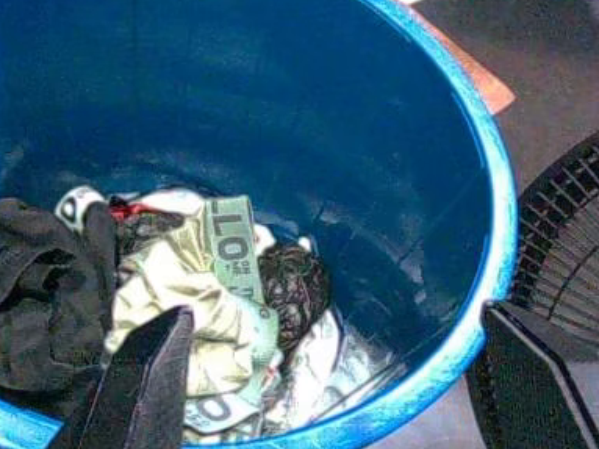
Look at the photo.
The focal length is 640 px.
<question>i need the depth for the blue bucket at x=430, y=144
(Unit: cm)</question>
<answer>~35.4 cm</answer>
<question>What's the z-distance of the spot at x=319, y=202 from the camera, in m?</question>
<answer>~0.474 m</answer>
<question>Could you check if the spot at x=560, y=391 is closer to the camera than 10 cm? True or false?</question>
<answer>True</answer>
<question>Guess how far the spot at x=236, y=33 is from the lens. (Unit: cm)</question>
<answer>~40.5 cm</answer>
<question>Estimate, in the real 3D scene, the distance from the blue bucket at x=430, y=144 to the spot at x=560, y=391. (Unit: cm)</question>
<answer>~28.1 cm</answer>
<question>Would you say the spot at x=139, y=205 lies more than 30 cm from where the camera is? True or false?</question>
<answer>True</answer>
